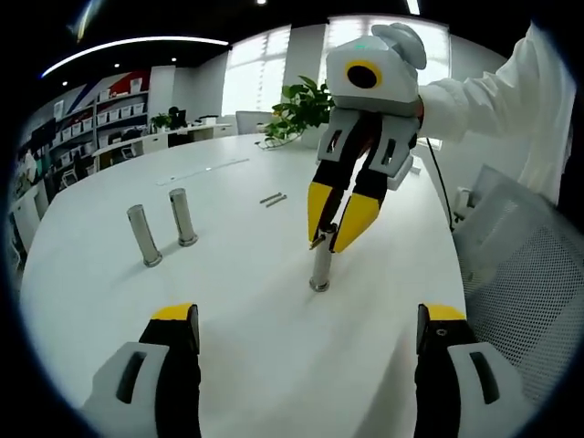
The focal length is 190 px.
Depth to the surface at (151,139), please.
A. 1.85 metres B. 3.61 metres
A. 1.85 metres
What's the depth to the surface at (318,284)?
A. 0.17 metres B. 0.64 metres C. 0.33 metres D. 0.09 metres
A. 0.17 metres
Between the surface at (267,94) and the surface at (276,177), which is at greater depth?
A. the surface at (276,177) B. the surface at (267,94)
B. the surface at (267,94)
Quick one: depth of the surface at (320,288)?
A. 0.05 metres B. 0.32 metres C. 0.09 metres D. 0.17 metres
D. 0.17 metres
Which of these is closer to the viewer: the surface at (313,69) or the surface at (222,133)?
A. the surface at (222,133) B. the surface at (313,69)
B. the surface at (313,69)
